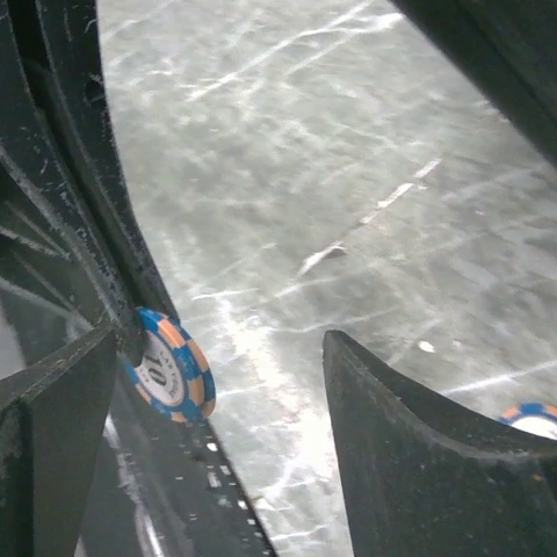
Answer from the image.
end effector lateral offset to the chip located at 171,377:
1.4 centimetres left
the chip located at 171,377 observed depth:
15.6 centimetres
